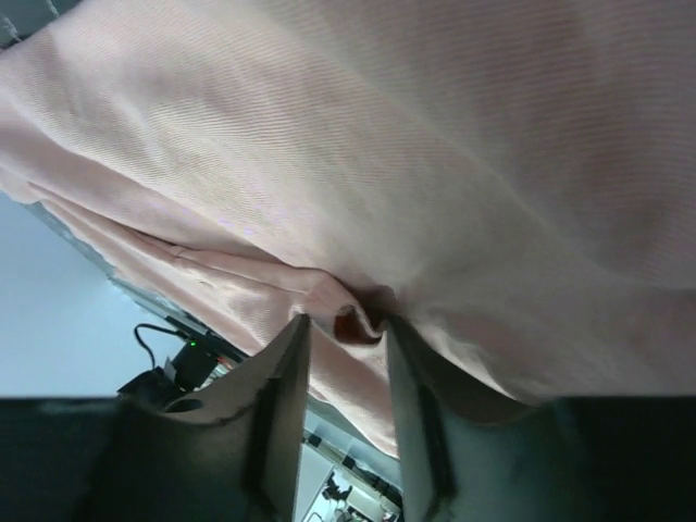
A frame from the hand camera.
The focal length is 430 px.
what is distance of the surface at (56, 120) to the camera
159 mm
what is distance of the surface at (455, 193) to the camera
84 mm
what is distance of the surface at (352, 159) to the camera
92 mm
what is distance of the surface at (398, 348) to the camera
112 mm
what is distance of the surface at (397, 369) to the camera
98 mm
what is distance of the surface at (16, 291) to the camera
736 mm
